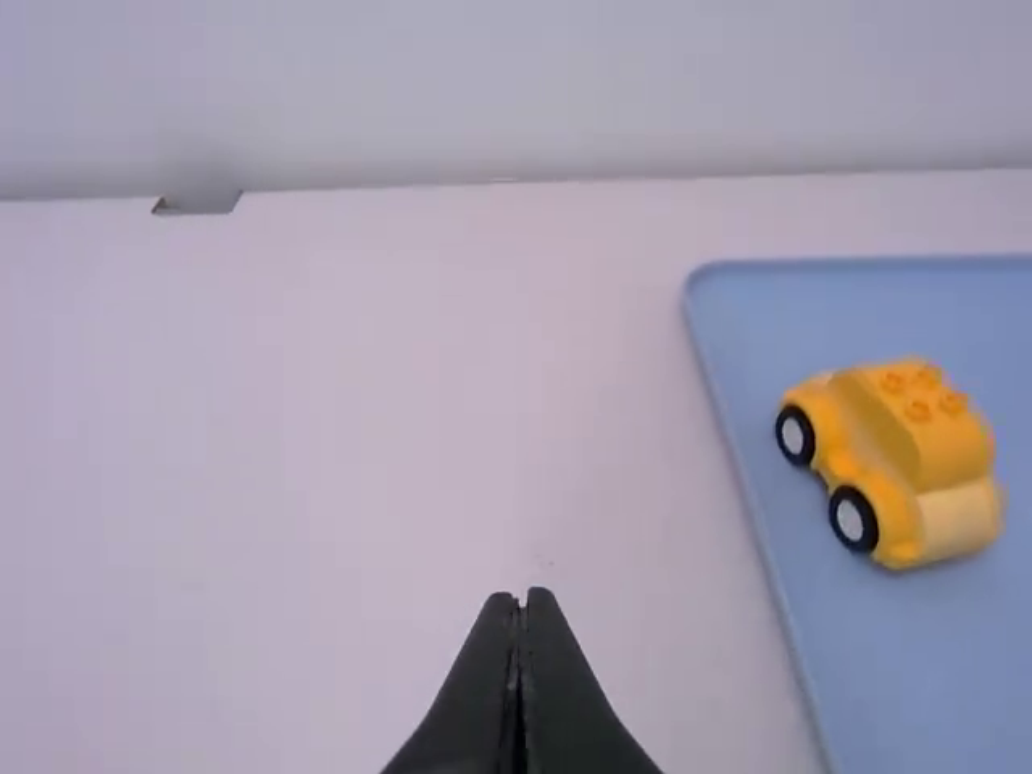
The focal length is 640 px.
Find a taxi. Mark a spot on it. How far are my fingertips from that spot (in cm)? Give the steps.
Where the fingertips would meet: pixel (522, 626), depth ≈ 9.5 cm
Taxi: pixel (911, 453), depth ≈ 25.0 cm
Ahead = object depth - fingertip depth = 25.0 - 9.5 = 15.5 cm
Right of the fingertips ≈ 15.6 cm
Down from the fingertips ≈ -1.1 cm
Distance = √(ahead² + right² + down²) = √(15.5² + 15.6² + (-1.1)²) = 22.0 cm
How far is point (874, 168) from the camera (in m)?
0.544
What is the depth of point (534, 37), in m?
0.468
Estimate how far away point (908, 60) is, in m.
0.483
